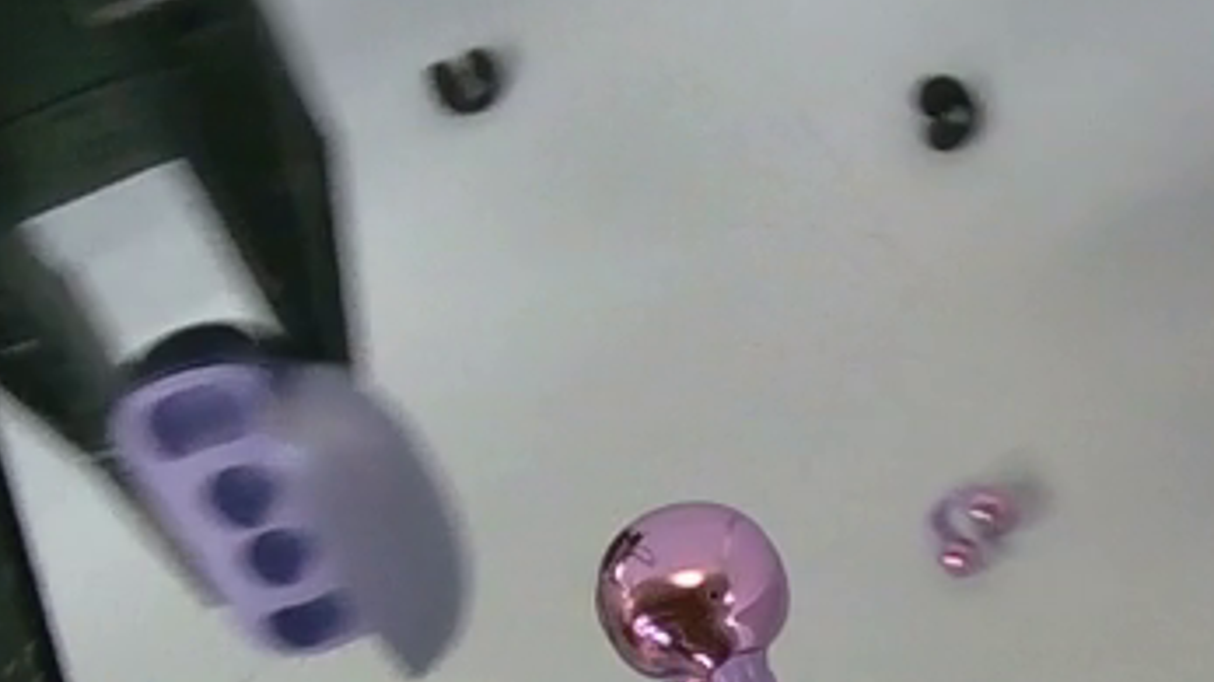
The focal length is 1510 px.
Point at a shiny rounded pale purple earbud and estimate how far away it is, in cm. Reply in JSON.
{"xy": [694, 596], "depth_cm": 14.0}
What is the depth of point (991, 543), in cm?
47.4
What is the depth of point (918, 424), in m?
0.490
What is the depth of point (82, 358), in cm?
23.9
